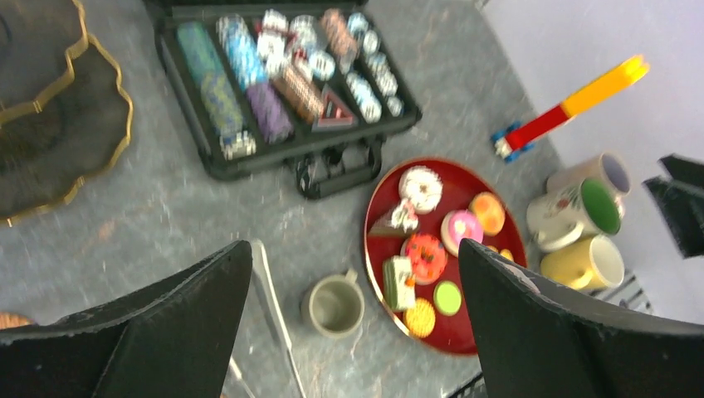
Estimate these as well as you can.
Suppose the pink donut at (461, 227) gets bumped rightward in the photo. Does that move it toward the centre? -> No.
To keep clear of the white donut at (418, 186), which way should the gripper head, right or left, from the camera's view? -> Left.
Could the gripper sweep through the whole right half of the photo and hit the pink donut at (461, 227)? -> Yes.
